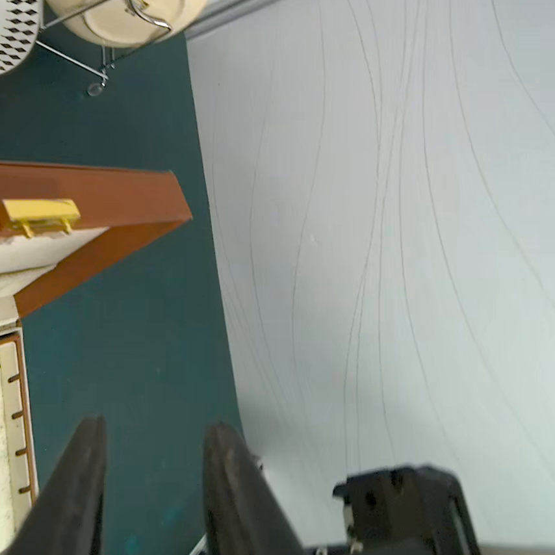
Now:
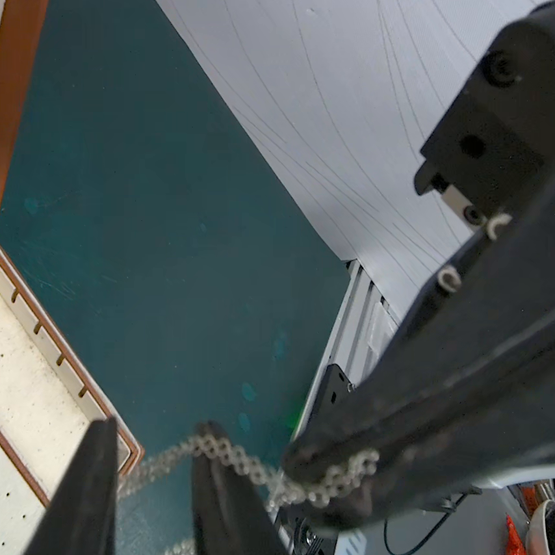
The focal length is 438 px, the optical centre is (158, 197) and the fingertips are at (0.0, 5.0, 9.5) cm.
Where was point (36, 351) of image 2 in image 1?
[3, 433]
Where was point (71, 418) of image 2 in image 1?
[2, 507]
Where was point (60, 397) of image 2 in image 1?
[2, 483]
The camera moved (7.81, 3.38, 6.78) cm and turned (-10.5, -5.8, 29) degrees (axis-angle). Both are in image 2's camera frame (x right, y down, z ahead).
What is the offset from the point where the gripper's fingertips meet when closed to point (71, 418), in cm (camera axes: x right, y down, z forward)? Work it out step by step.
Match in image 1: (2, 507)
Lens distortion: small, but non-square pixels can throw off triangulation
Depth by eye ≈ 28.5 cm
Right of the camera ≈ -5.6 cm
Down from the camera ≈ 13.5 cm
From the fingertips = (right, down, depth) - fingertips = (-5.6, 13.5, 28.5) - (0.0, 5.0, 9.5) = (-5.6, 8.5, 19.0) cm
Between the fingers? no
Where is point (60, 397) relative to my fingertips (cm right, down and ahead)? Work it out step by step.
Match in image 1: (2, 483)
Lens distortion: small, but non-square pixels can throw off triangulation
Depth by eye ≈ 28.5 cm
Right of the camera ≈ -6.4 cm
Down from the camera ≈ 12.2 cm
From the fingertips = (right, down, depth) - fingertips = (-6.4, 12.2, 28.5) - (0.0, 5.0, 9.5) = (-6.4, 7.2, 19.0) cm
Between the fingers? no
